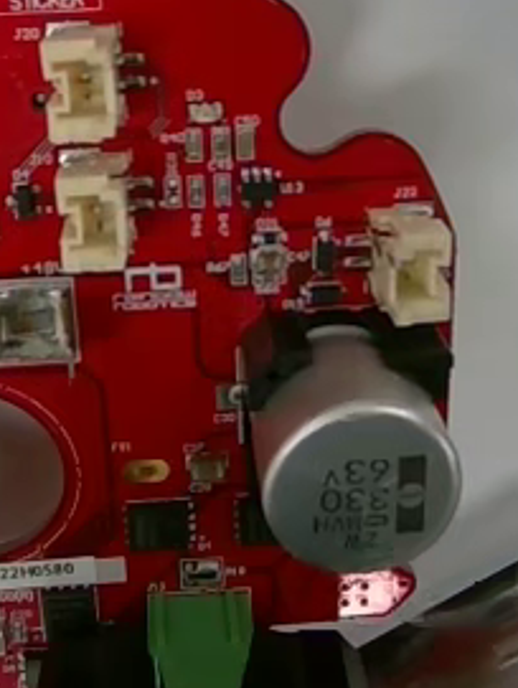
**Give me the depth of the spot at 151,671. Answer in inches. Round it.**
It's about 4 inches away.

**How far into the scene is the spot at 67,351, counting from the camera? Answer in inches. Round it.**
I'd say 4 inches.

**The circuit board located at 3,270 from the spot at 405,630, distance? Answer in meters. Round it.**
Around 0.08 meters, point to point.

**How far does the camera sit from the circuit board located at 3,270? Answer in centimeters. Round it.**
It's about 9 centimeters away.

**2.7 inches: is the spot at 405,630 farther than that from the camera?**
yes

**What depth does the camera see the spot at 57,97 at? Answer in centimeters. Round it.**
8 centimeters or so.

